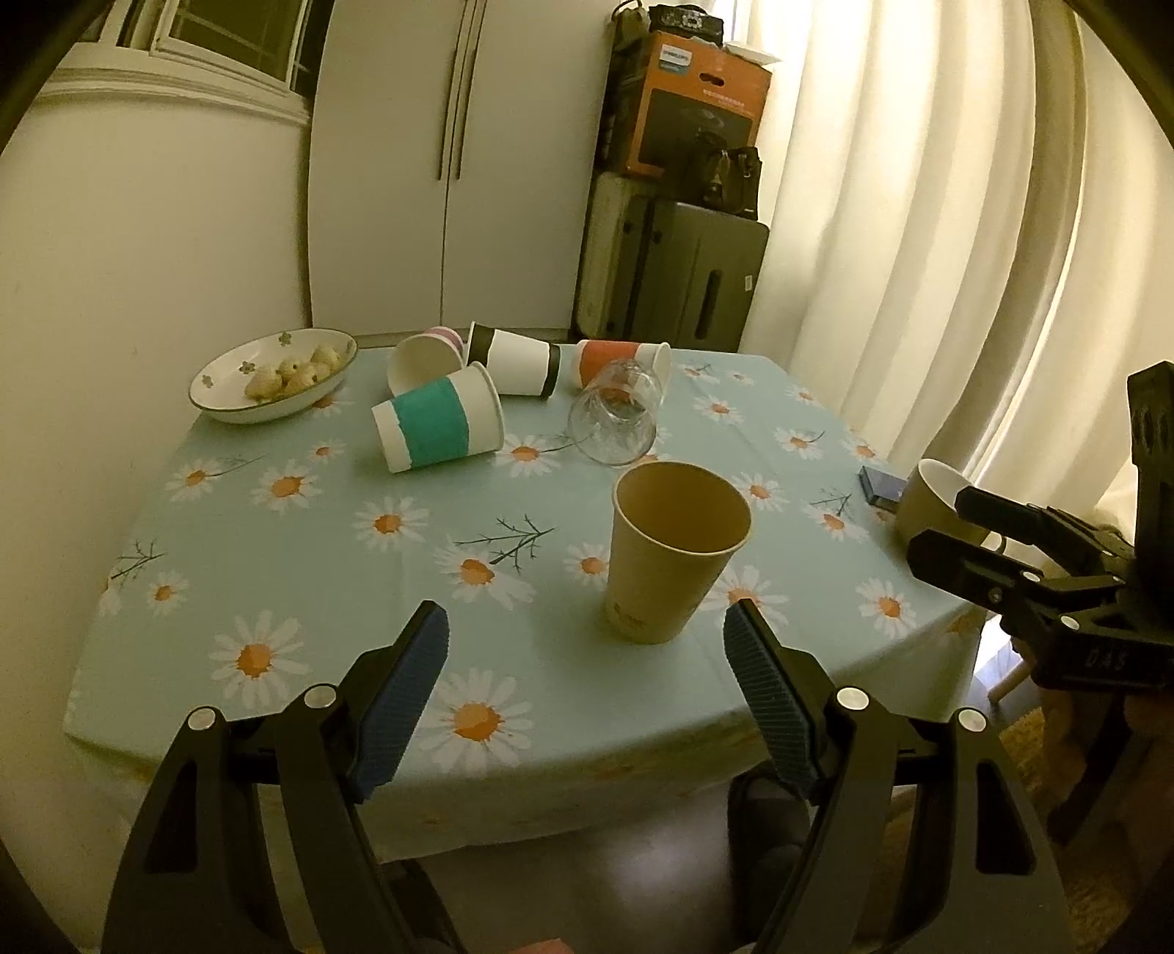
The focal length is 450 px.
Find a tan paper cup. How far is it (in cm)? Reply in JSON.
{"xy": [672, 550], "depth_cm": 19.1}
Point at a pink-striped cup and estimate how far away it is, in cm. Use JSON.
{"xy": [426, 356], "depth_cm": 38.5}
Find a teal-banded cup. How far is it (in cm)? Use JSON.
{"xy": [437, 429], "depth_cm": 31.4}
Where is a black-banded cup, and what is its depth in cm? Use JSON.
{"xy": [514, 359], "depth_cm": 41.6}
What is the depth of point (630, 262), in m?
1.281
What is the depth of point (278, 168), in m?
0.839
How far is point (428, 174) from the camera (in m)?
1.179
